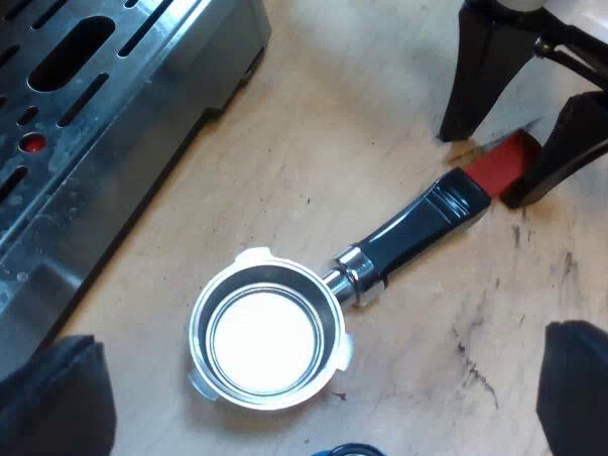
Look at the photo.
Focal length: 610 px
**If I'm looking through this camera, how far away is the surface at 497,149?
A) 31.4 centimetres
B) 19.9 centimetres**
A)

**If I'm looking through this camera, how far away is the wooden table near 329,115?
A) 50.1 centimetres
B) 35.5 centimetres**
B)

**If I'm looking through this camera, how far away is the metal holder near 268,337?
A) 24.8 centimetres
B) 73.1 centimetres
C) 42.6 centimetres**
A)

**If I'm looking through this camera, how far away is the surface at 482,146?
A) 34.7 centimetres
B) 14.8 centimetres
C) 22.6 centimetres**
A)

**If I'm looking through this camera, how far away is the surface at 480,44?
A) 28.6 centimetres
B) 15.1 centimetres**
A)

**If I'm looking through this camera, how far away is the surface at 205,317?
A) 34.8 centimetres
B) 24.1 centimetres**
B)

